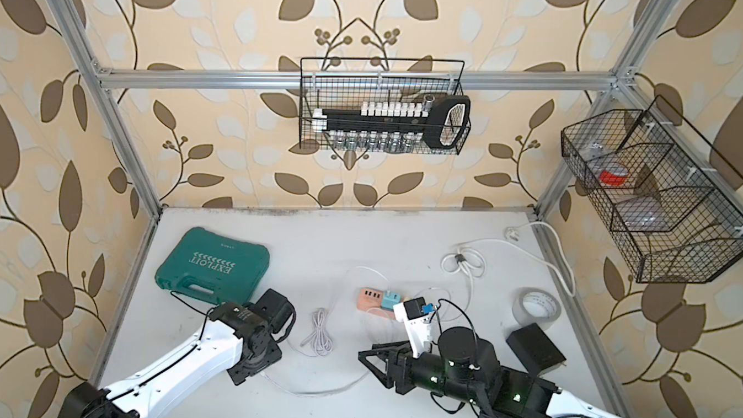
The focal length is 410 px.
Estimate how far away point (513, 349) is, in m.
0.932
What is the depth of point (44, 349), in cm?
79.8
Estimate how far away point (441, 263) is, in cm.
109.2
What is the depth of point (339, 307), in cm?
102.0
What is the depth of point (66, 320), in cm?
86.1
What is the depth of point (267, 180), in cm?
118.6
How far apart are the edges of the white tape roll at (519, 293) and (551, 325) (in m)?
0.103
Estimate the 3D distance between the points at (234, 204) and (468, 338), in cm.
88.4
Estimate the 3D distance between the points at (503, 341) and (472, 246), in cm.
28.6
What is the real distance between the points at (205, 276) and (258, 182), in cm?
33.1
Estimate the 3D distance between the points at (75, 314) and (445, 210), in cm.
101.6
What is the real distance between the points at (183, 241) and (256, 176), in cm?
27.4
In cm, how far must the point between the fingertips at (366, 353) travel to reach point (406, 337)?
10.3
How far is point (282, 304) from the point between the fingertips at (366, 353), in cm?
17.6
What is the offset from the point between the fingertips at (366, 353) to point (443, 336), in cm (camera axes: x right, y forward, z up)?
9.4, -14.5, 6.1
